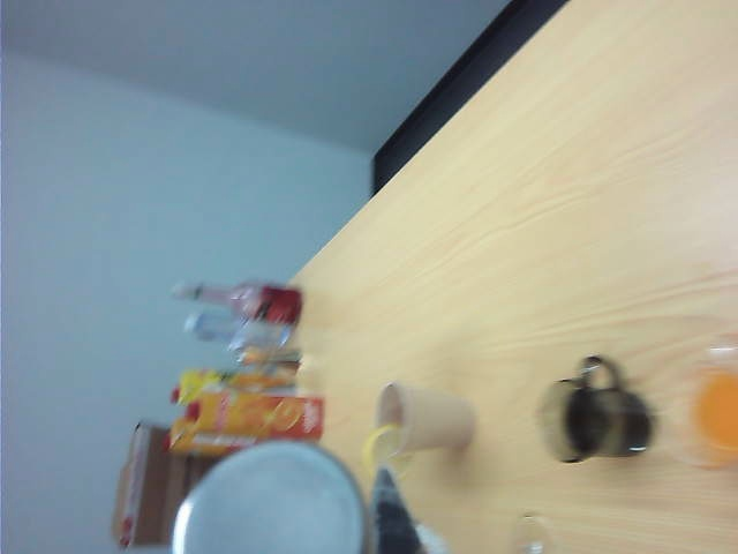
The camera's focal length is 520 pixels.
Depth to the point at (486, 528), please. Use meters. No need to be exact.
0.5 metres, roughly.
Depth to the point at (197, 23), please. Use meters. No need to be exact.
2.1 metres, roughly.
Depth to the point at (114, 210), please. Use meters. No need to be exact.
2.2 metres, roughly.
